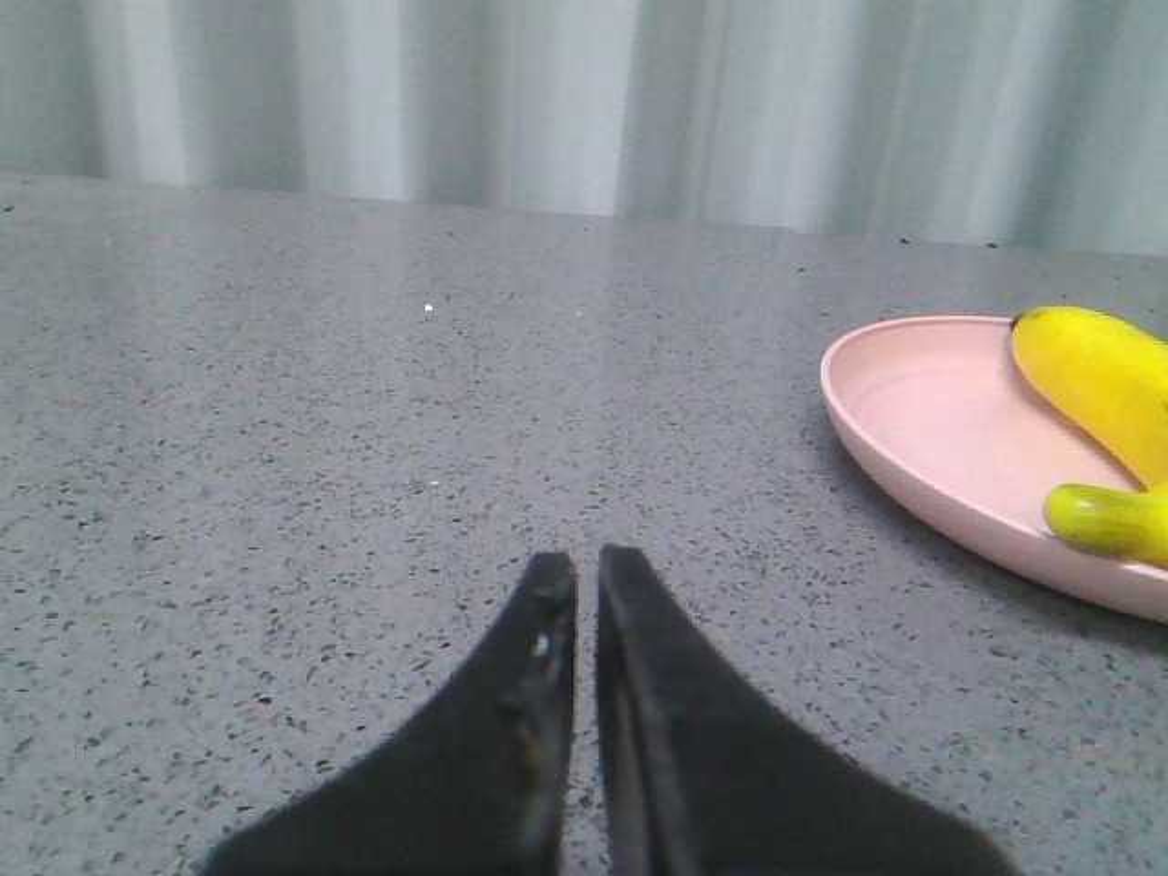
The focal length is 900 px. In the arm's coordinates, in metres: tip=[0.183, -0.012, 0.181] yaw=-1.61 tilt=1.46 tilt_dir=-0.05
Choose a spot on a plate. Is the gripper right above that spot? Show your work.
Plate: at (935, 411)
Going straight down, the gripper lands: below the picture
Gap right in the picture ≈ 0.153 m
Gap up in the picture ≈ 0.229 m
Picture right, in the arm's axes = (cos(yaw), sin(yaw)) = (cos(-1.61), sin(-1.61)) = (-0.039, -0.999)
Picture up, in the arm's axes = (-sin(yaw), cos(yaw)) = (0.999, -0.039)
Move = gap right × picture right + gap up × picture up = 0.153 × (-0.039, -0.999) + 0.229 × (0.999, -0.039) = (0.223, -0.162) m
New position = tip + move = (0.183, -0.012) + (0.223, -0.162) = (0.406, -0.174) m
Distance to move = √(0.223² + (-0.162)²) = 0.276 m
Lined up (within 0.02 m)? 0.276 ≥ 0.02, so no
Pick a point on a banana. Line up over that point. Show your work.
Banana: at (1101, 369)
Going straight down, the gripper lands: below the picture
Gap right in the picture ≈ 0.197 m
Gap up in the picture ≈ 0.209 m
Picture right, in the arm's axes = (cos(yaw), sin(yaw)) = (cos(-1.61), sin(-1.61)) = (-0.039, -0.999)
Picture up, in the arm's axes = (-sin(yaw), cos(yaw)) = (0.999, -0.039)
Move = gap right × picture right + gap up × picture up = 0.197 × (-0.039, -0.999) + 0.209 × (0.999, -0.039) = (0.201, -0.205) m
New position = tip + move = (0.183, -0.012) + (0.201, -0.205) = (0.384, -0.217) m
Distance to move = √(0.201² + (-0.205)²) = 0.287 m
Already lined up (within 0.02 m)? 0.287 ≥ 0.02, so no
